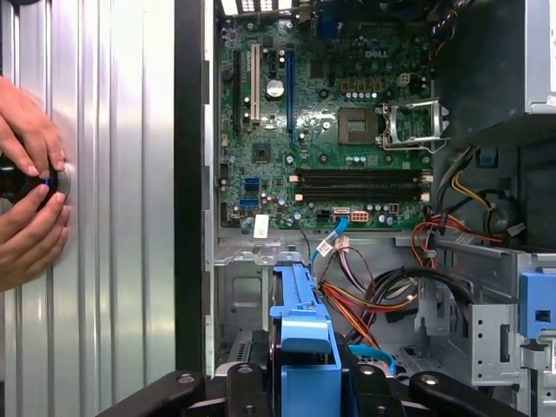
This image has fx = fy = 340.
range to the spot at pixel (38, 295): 0.417 metres.
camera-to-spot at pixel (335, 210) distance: 0.388 metres.
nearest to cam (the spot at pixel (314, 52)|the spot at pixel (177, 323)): The spot at pixel (177, 323).
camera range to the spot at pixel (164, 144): 0.415 metres.
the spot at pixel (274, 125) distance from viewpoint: 0.394 metres.
